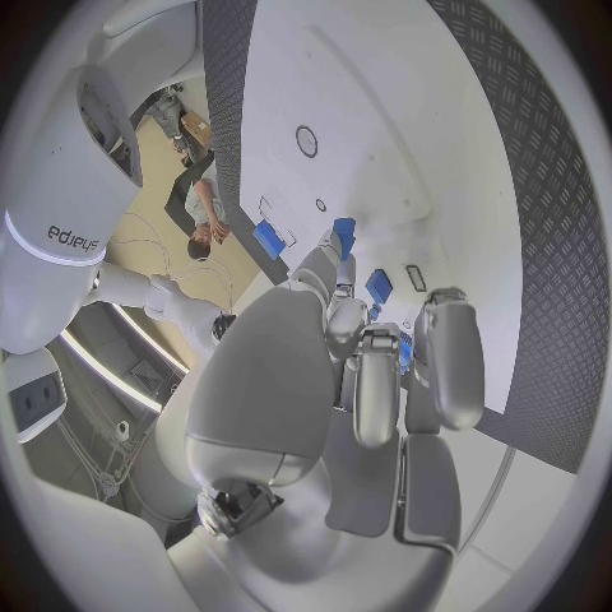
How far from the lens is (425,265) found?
10.8 cm

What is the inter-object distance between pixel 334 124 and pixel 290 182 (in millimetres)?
85

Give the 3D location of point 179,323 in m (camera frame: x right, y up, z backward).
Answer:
(-0.361, -0.037, -0.401)

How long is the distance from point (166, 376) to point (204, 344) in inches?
107.02

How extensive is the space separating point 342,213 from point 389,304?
0.098 m

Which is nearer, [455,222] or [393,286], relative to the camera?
[455,222]

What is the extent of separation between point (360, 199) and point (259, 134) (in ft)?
0.396

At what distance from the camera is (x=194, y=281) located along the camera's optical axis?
173.6cm

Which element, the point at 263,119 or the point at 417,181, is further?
the point at 263,119

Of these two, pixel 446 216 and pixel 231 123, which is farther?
pixel 231 123

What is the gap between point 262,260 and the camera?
55.9 cm

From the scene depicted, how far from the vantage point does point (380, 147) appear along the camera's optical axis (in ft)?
0.254

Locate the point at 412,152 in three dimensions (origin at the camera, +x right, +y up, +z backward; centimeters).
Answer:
(5.8, 6.9, -7.1)

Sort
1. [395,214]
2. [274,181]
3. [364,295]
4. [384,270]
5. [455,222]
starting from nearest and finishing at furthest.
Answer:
[455,222], [395,214], [384,270], [274,181], [364,295]

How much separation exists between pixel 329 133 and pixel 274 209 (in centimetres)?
12.2

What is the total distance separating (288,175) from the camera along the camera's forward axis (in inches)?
6.11

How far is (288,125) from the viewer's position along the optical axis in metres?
0.109

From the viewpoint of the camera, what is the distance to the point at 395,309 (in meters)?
0.180

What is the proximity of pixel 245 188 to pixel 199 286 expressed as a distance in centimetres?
191.9

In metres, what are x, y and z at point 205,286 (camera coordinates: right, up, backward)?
(-1.203, 0.189, -1.808)

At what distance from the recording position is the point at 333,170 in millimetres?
114

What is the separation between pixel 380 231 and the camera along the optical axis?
4.81 inches

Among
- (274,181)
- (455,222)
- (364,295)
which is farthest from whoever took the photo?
(364,295)
